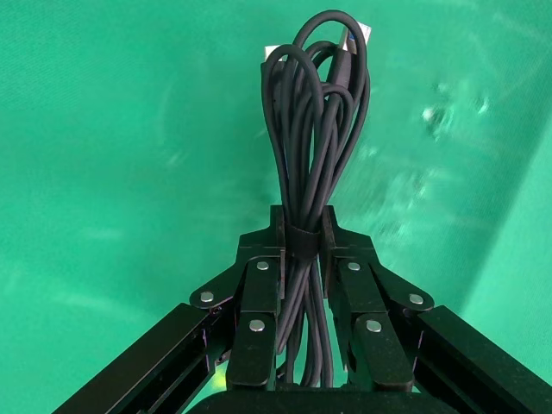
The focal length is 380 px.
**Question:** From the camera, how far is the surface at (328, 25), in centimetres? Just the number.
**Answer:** 19.1

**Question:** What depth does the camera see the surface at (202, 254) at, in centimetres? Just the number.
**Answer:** 21.3

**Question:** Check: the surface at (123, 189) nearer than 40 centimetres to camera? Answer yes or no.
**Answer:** Yes

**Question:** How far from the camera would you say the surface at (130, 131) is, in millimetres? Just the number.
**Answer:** 204

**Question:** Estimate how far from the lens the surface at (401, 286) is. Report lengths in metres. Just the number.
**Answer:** 0.112

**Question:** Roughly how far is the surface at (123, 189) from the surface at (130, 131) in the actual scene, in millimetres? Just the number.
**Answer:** 32

